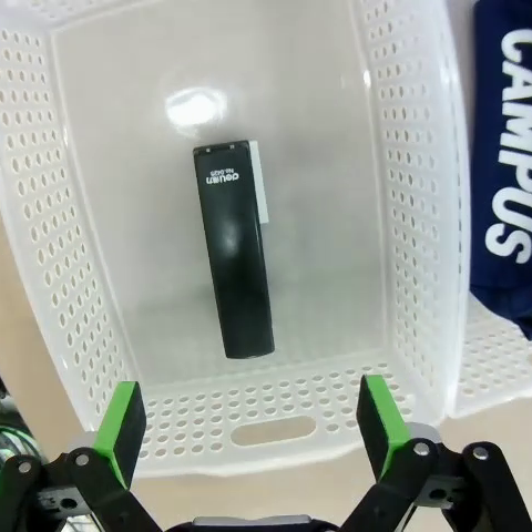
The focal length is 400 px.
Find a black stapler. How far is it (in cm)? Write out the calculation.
Pixel: (233, 251)
Edges: (221, 144), (249, 357)
Span in pixels = sqrt((249 - 221)^2 + (357 - 144)^2) = 215 px
True span: about 11.5 cm
Depth = focal length * true span / span in pixels = 400 * 11.5 / 215 = 21.4 cm
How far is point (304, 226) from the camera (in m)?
0.247
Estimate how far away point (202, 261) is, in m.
0.254
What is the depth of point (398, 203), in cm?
22.5
